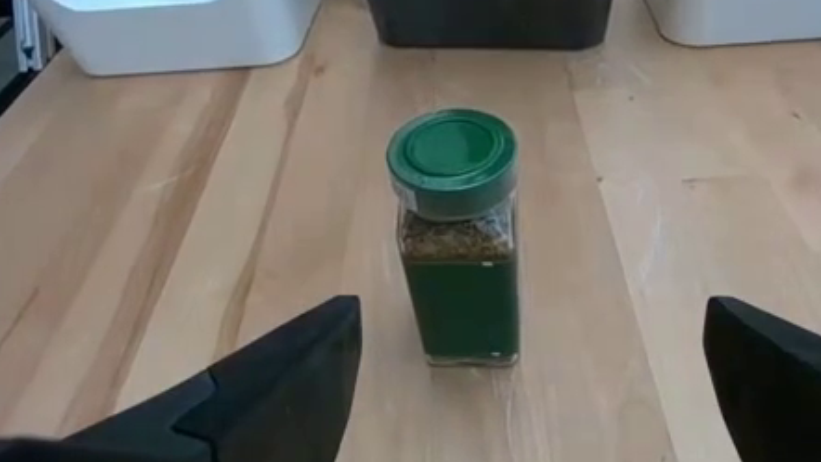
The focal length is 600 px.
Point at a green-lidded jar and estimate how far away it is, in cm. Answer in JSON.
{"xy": [450, 151], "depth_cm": 20.3}
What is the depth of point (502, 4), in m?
0.426
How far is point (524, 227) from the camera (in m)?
0.322
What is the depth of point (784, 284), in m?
0.282
